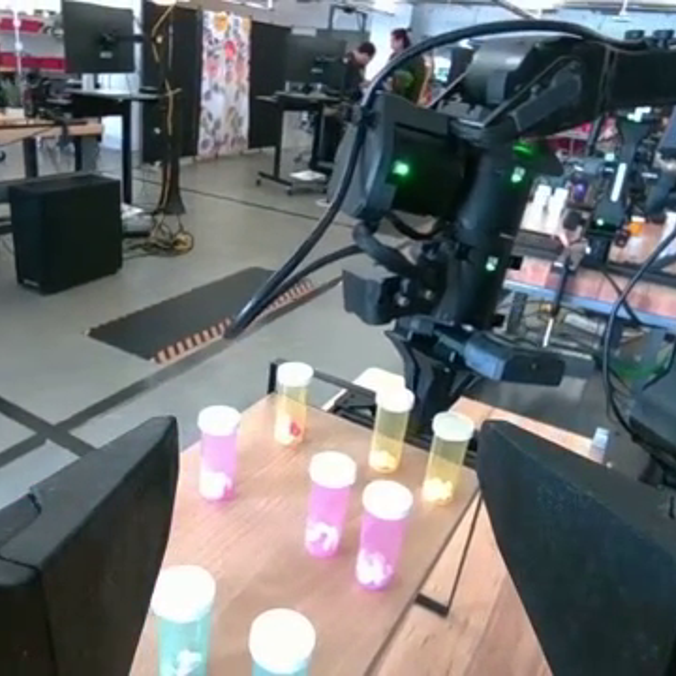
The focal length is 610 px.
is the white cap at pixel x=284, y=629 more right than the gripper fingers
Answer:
No
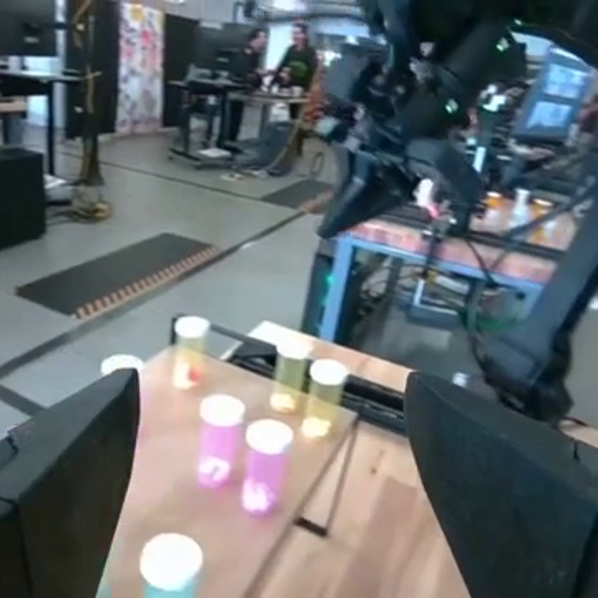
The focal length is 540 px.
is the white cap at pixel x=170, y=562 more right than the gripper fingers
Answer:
No
